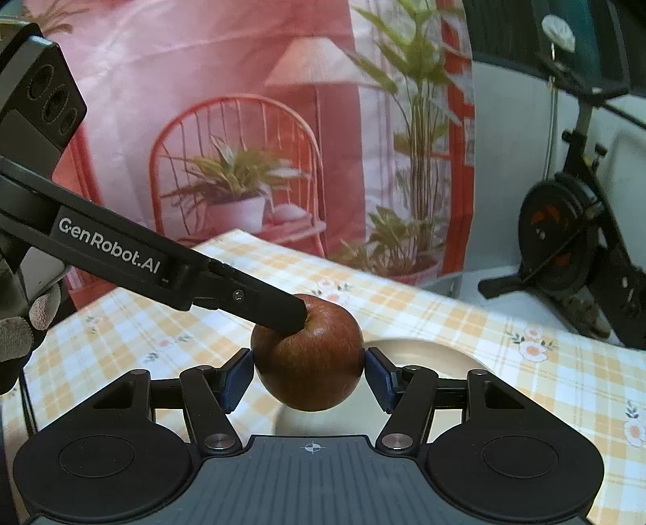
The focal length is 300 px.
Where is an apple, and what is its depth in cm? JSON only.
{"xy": [313, 369], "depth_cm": 12.6}
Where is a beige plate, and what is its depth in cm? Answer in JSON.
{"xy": [359, 414], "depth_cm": 23.7}
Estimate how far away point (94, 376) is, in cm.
29.4
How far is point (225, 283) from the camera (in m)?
0.101
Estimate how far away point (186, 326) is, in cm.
37.5
